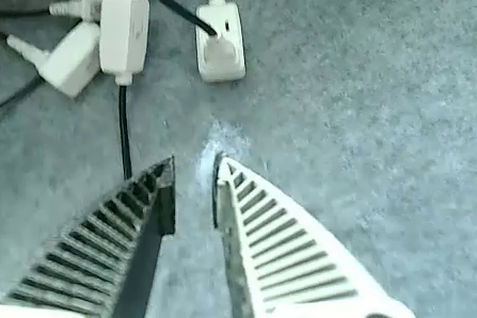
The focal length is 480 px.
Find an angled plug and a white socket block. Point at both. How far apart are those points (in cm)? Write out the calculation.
Angled plug: at (125, 14), depth: about 29.9 cm
White socket block: at (222, 51), depth: about 30.6 cm
Offset across the image: about 6.5 cm
Depth offset = 30.6 - 29.9 = 0.7 cm
Straight-line distance = sqrt(offset across the image^2 + depth offset^2) = sqrt(6.5^2 + 0.7^2) = 6.5 cm
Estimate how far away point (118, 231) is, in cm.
10.3
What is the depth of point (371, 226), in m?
0.29
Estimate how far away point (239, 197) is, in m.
0.11
